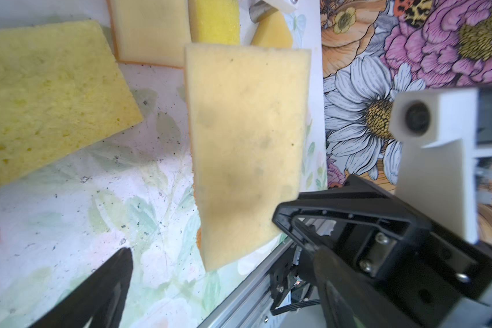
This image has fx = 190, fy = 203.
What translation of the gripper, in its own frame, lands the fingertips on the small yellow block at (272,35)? You'd move 8.0 cm to the right, 9.9 cm up and 28.4 cm forward.
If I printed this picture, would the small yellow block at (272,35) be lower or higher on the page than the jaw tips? In the picture, the small yellow block at (272,35) appears higher than the jaw tips.
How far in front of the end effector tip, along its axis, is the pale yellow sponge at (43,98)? About 6.6 cm, forward only.
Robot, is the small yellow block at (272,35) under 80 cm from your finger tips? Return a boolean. true
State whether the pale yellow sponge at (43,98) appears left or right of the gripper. Left for the pale yellow sponge at (43,98).
